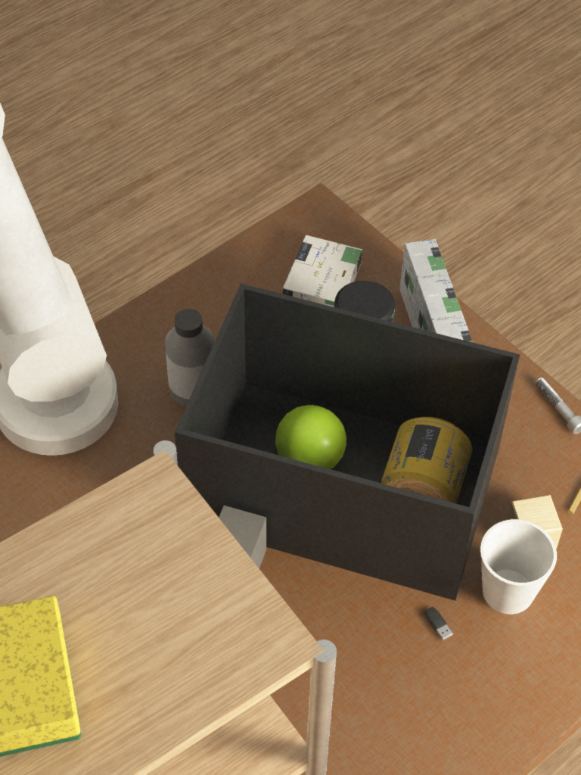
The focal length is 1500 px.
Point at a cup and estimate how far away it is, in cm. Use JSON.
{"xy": [515, 562], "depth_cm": 155.7}
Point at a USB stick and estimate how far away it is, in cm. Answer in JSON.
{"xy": [438, 623], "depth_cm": 152.5}
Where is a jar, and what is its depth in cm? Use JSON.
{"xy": [429, 459], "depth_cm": 155.1}
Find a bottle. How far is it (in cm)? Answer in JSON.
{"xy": [186, 353], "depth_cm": 161.7}
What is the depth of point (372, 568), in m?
1.549
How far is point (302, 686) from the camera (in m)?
1.489
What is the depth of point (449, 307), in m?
1.673
